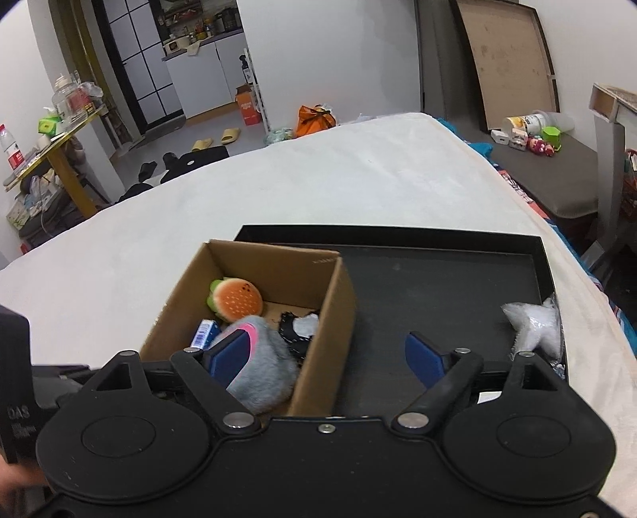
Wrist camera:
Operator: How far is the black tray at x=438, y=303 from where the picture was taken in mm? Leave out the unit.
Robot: 314
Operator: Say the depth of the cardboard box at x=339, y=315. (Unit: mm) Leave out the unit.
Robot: 242
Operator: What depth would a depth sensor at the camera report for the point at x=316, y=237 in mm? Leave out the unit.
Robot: 395
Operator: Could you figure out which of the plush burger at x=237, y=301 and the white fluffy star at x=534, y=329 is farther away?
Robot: plush burger
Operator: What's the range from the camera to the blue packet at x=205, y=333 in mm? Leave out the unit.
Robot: 264
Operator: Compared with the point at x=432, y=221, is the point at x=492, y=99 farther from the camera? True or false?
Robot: True.
